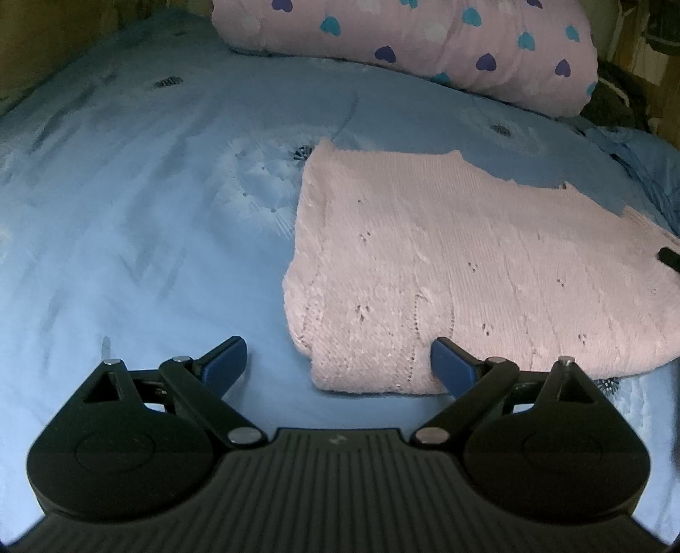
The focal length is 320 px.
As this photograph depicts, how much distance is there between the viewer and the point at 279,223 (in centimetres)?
24.6

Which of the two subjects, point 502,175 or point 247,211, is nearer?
point 247,211

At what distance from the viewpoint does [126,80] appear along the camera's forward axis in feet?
1.609

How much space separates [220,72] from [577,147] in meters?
0.751

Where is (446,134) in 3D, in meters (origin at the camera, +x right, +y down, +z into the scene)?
(0.152, -0.191, 0.407)

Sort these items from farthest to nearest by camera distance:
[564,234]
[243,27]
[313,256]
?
[243,27]
[564,234]
[313,256]

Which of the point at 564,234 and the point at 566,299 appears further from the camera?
the point at 564,234

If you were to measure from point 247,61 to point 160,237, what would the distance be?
0.530 metres

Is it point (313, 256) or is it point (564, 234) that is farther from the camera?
point (564, 234)

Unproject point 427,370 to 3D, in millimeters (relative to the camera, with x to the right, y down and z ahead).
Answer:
(46, 54, 157)

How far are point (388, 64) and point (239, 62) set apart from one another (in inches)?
12.33

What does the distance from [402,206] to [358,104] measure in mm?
277

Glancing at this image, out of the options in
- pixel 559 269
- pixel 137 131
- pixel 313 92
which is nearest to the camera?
pixel 559 269

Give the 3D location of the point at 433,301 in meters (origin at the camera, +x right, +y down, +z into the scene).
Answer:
(0.054, 0.019, 0.177)

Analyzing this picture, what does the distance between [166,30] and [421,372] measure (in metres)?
1.308

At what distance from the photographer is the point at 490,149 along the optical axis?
1.328 ft

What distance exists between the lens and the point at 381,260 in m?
0.186

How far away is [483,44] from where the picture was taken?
46.7 cm

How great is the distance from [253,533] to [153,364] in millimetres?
162

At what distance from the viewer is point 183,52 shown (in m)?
0.619

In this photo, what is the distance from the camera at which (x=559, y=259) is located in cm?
22.4

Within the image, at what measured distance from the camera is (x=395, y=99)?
46.3 cm

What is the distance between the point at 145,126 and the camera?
1.121ft
